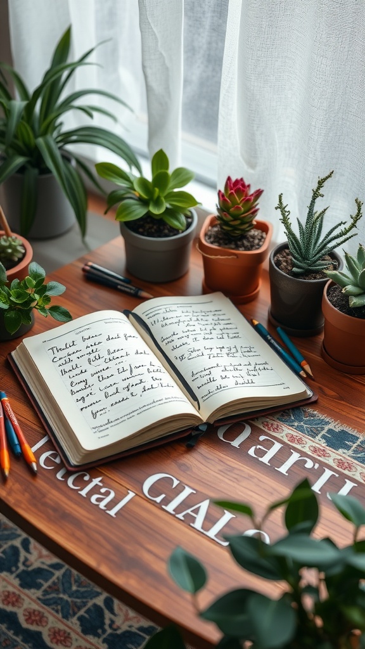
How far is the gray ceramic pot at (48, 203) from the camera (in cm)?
142.4
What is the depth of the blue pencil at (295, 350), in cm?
109.8
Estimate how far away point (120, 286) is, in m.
1.228
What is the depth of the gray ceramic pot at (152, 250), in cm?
122.2
